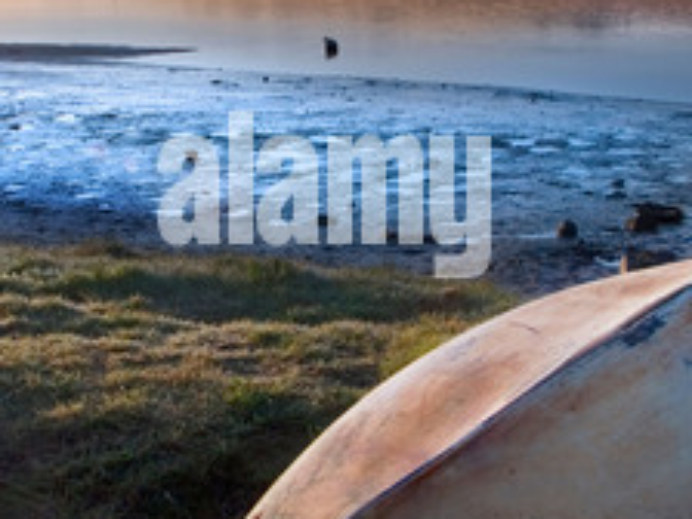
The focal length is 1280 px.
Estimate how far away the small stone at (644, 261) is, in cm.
830.5
